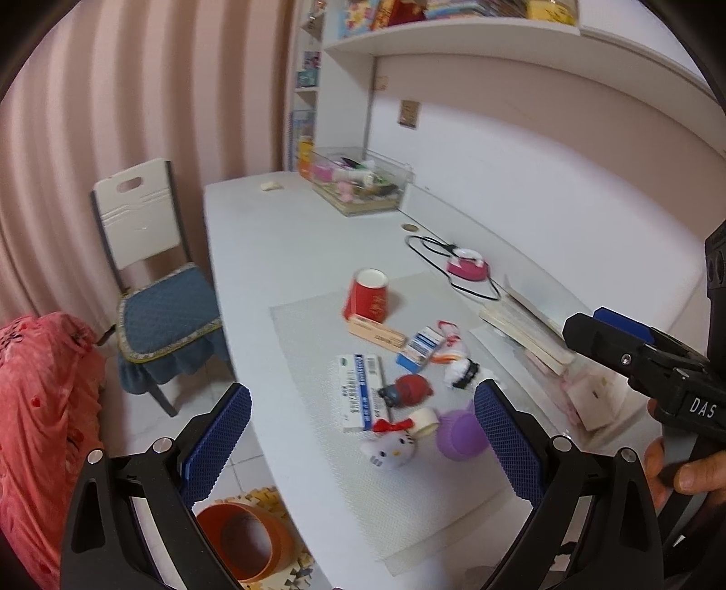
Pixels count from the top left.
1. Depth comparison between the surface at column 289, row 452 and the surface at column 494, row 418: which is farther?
surface at column 289, row 452
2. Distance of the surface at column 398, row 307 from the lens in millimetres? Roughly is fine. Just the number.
495
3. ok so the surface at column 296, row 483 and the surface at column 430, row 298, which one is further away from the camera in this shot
surface at column 430, row 298
